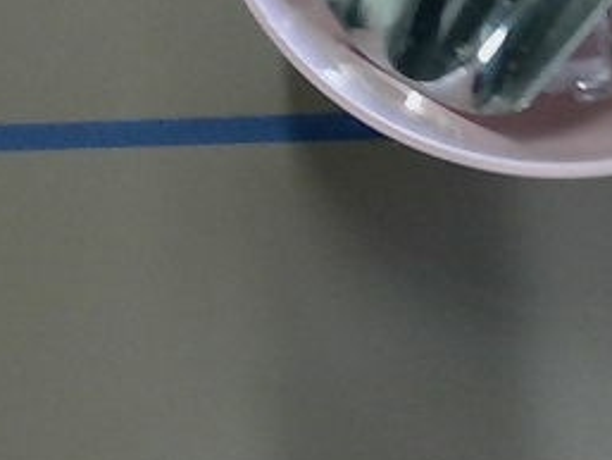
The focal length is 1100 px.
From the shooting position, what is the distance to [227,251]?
40.9 centimetres

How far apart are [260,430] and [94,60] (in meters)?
0.148

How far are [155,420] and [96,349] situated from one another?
0.034 meters

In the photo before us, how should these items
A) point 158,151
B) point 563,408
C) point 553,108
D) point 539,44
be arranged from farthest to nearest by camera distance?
point 158,151 → point 563,408 → point 553,108 → point 539,44

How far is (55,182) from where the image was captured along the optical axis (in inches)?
16.68

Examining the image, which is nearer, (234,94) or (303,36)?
(303,36)

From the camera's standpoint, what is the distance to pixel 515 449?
38.7cm

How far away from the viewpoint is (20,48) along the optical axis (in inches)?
16.72

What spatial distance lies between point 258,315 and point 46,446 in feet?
0.303

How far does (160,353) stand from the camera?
417 millimetres

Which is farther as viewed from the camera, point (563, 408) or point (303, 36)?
point (563, 408)

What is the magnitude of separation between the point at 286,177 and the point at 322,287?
0.041 metres

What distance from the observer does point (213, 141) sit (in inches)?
16.07

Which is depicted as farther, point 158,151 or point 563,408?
point 158,151

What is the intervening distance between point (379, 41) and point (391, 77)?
0.44 inches

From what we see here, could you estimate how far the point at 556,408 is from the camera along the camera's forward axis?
0.383 metres

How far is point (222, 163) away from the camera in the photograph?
0.408m

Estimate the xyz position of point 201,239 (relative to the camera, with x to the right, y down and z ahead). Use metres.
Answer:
(-0.037, 0.003, 0.411)

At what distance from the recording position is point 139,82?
41.4cm

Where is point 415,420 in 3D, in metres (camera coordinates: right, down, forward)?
(0.039, 0.066, 0.395)

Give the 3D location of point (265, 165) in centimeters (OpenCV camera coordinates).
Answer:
(-1.5, -2.3, 40.4)

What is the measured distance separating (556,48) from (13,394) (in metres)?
0.244

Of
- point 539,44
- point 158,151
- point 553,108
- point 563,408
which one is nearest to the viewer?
point 539,44
